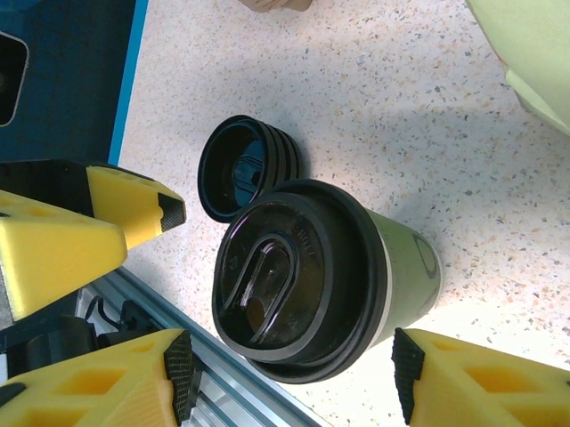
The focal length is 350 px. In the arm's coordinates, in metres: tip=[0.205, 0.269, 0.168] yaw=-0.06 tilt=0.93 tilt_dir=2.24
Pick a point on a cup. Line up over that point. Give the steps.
Cup: pixel (319, 276)
Where the gripper would land: (378, 327)
Error right in the picture ≈ -0.017 m
Error up in the picture ≈ 0.019 m
Picture right, in the arm's axes = (cos(yaw), sin(yaw)) = (cos(-0.06), sin(-0.06)) = (0.998, -0.060)
Picture up, in the arm's axes = (-sin(yaw), cos(yaw)) = (0.060, 0.998)
Move = error right * picture right + error up * picture up = -0.017 * (0.998, -0.060) + 0.019 * (0.060, 0.998) = (-0.016, 0.020) m
Goal = tip + move = (0.205, 0.269) + (-0.016, 0.020) = (0.189, 0.289) m
Length of the move = sqrt((-0.016)^2 + 0.020^2) = 0.026 m
Lined up already (within 0.02 m)? 0.026 >= 0.02, so no
